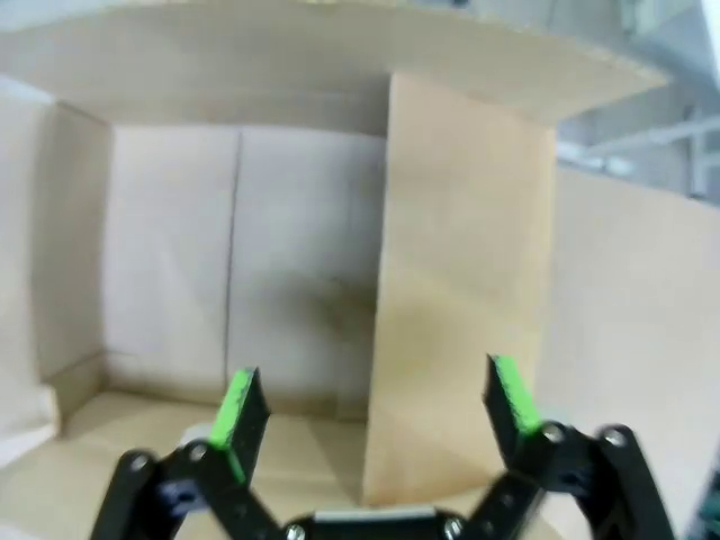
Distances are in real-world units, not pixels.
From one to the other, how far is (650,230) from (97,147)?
56.2cm

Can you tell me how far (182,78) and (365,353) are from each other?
0.26 meters

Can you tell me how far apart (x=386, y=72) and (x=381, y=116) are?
8.2cm

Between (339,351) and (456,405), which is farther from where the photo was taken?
(339,351)

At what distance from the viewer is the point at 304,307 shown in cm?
34.7

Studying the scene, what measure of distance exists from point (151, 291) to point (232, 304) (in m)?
0.08

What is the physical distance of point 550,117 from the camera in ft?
0.72

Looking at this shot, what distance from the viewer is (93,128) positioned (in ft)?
0.97

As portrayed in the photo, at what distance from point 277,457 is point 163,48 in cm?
27.2

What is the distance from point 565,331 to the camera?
367mm

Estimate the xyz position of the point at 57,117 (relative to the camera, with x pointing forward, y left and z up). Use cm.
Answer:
(24.4, 24.0, 12.8)

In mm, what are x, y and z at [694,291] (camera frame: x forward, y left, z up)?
(373, -398, -15)

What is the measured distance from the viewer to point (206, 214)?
33.8cm

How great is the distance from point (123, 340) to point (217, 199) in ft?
0.53

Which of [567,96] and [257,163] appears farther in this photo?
[257,163]

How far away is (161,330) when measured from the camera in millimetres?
344

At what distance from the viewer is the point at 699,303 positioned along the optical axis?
0.37m

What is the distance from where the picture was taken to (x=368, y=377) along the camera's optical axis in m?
0.35

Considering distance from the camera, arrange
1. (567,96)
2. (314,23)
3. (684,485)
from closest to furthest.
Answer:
(314,23)
(567,96)
(684,485)

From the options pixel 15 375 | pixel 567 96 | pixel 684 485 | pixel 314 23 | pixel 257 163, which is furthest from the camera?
pixel 684 485

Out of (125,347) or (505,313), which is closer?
(505,313)

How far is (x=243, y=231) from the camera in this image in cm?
34.0

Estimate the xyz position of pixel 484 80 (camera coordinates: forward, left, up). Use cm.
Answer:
(18.6, -6.3, 10.1)
